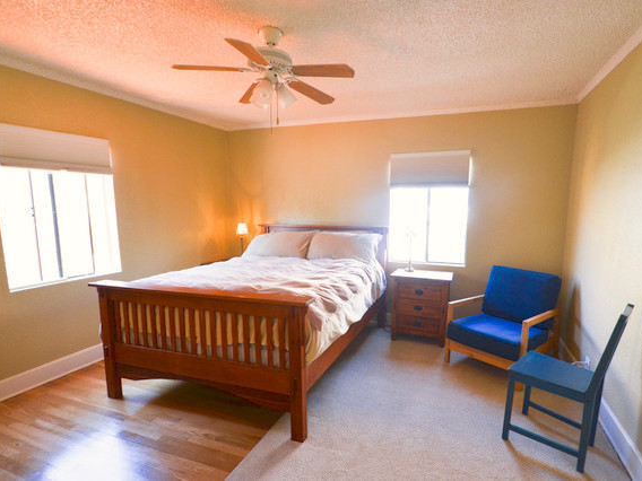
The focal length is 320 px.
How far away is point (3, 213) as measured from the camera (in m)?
2.46

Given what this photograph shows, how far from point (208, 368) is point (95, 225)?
80.7 inches

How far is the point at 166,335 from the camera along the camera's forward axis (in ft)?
7.21

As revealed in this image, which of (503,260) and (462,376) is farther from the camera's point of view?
(503,260)

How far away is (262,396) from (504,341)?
185cm

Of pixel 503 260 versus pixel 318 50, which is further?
pixel 503 260

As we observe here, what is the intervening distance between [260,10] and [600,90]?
2591 mm

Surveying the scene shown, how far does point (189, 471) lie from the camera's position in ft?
5.57

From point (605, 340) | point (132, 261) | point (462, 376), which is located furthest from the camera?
point (132, 261)

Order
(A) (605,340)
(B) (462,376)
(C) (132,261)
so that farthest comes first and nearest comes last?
(C) (132,261), (B) (462,376), (A) (605,340)

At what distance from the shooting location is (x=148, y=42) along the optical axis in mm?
2082

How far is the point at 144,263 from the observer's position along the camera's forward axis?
3437 mm

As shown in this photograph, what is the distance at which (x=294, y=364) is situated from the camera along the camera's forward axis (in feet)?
6.07

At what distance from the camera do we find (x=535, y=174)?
3.25 m

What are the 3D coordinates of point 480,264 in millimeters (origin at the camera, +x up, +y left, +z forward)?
(-265, -1748, 3529)

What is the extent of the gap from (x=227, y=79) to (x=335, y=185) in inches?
69.7

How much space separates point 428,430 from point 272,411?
3.35 ft

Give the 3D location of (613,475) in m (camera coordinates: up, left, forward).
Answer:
(-1.22, -1.51, 1.67)

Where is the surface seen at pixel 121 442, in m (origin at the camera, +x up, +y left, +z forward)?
(-1.19, 1.18, 1.92)

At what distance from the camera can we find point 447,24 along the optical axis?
6.06ft

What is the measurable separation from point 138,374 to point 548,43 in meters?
3.50

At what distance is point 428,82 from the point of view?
2.73 meters

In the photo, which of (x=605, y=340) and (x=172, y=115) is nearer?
(x=605, y=340)
